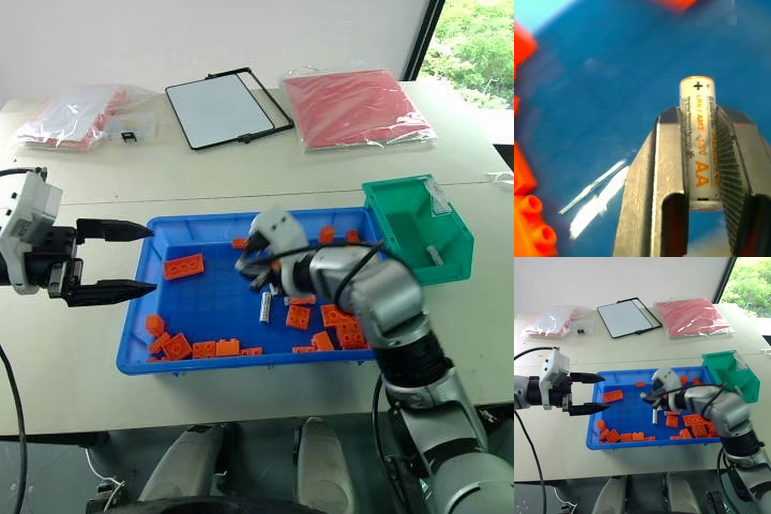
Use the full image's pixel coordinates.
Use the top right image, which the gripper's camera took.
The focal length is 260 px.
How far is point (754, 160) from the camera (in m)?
0.07
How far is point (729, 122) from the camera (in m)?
0.08
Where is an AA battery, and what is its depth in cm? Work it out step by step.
Pixel: (697, 139)
Opposite edges: (696, 76), (702, 209)
Size in pixels = √((702 - 696)² + (209 - 76)²) = 133 px
Real size ≈ 4.7 cm
Depth = focal length · real size / size in pixels = 260 · 4.7 / 133 = 9.2 cm
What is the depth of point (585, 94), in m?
0.14
